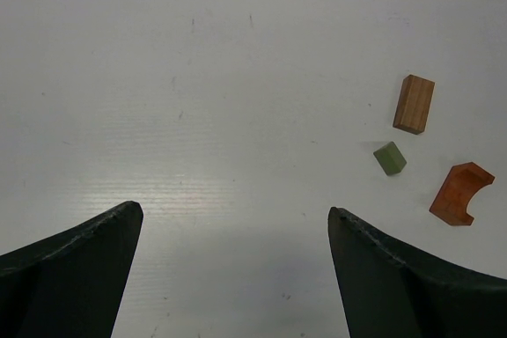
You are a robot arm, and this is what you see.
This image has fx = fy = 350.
Which edge of the image, right or left, is the brown block at (417, 91) closer to than the gripper is?
A: left
B: right
Answer:
B
Which of the brown block at (417, 91) or the olive-green block at (390, 157) has the larger y coordinate if y increases upward in the image?
A: the olive-green block
B: the brown block
Answer:
B
